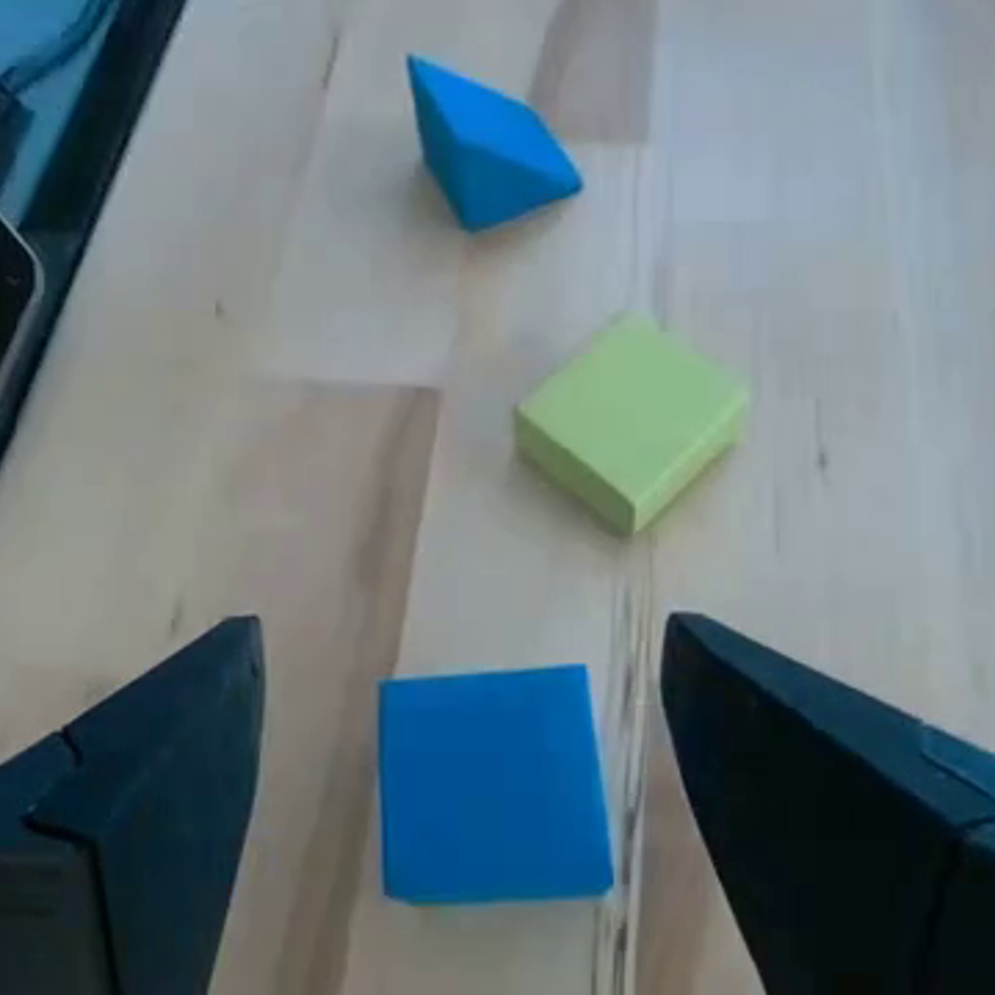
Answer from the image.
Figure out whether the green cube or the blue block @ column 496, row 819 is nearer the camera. the blue block
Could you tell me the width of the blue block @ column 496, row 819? 3.1 cm
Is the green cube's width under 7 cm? yep
